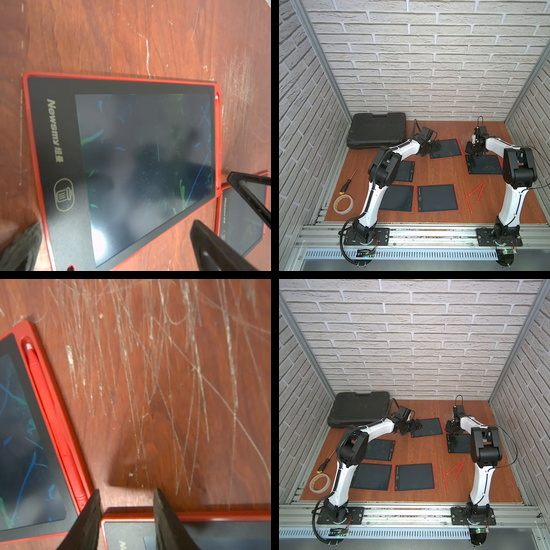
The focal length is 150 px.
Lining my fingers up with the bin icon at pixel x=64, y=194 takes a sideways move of 0.035 m left.
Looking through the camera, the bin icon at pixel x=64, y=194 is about 0.099 m away.
